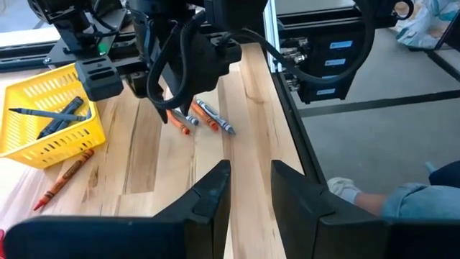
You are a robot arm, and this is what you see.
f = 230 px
- In a straight line, how far is the grey crayon at pixel (67, 117) from the fingertips, in meters?
- 0.354 metres
- In a straight line, how far is the yellow basket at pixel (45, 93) from the fingertips, in meters?
- 0.415 metres
- In a straight line, how far is the orange-red crayon at pixel (66, 177) from the fingertips, in meters?
- 0.293 metres
